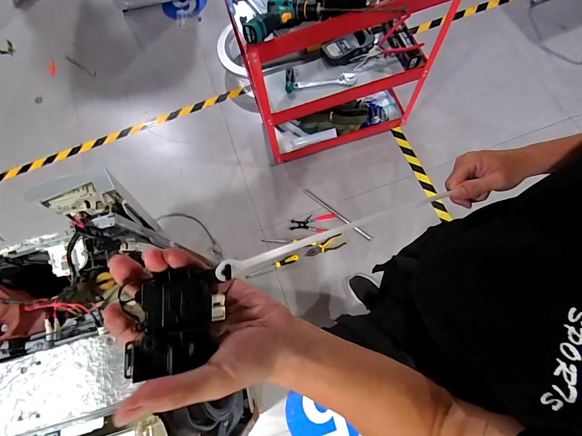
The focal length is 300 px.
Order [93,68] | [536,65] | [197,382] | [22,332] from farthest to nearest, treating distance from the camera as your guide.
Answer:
[93,68]
[536,65]
[22,332]
[197,382]

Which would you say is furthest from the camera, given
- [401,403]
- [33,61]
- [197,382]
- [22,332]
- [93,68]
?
[93,68]

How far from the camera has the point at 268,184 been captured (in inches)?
52.25

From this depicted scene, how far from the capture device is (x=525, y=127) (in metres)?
1.199

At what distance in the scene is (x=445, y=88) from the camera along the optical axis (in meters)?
1.266

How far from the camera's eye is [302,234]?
1.293 m

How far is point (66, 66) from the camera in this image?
1439 mm

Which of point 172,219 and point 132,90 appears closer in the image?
point 172,219

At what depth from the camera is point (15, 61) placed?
1358 mm

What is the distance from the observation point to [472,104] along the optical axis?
1.262 meters

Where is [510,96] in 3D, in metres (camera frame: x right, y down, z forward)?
(0.917, -0.509, 1.234)

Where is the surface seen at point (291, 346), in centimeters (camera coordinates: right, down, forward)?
(0.1, 9.8, 22.4)

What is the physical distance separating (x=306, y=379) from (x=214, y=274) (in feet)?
0.367

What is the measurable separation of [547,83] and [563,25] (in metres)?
0.228

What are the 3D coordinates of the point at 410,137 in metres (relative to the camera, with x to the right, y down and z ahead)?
(0.515, -0.347, 1.270)

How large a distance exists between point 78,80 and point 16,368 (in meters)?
1.516

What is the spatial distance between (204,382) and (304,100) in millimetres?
1053

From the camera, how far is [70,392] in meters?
0.472

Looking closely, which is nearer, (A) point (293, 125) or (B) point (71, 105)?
(A) point (293, 125)

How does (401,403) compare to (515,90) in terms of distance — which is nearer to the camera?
(401,403)

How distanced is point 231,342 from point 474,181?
0.313 metres

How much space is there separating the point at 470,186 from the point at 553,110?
1241mm

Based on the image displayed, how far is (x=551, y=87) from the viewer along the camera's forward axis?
1.186 meters
